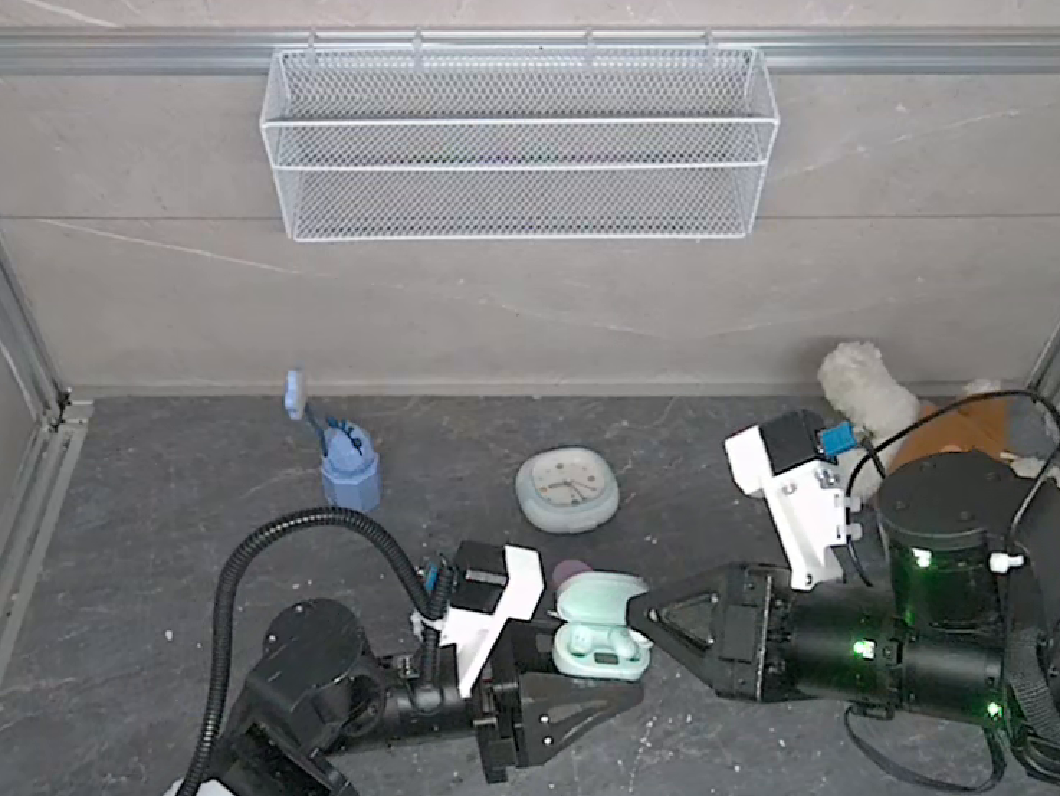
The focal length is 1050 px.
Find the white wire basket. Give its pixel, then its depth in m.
(361, 166), 0.955 m
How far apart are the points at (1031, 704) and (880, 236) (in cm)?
78.0
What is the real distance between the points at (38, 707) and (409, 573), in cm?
58.2
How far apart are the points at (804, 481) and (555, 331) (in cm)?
68.4
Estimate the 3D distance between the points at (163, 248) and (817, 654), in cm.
86.3
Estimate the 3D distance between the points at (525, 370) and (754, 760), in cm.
53.8
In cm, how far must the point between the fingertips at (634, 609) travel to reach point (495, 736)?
10.8
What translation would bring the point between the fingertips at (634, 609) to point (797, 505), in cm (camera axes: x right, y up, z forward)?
7.7, 6.0, -5.4
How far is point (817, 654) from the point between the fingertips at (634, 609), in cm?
12.0
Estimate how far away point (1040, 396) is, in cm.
126.4
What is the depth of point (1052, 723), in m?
0.417
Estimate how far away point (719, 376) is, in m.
1.249
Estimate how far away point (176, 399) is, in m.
1.224
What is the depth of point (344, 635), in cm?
57.8
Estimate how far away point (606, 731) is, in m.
0.964
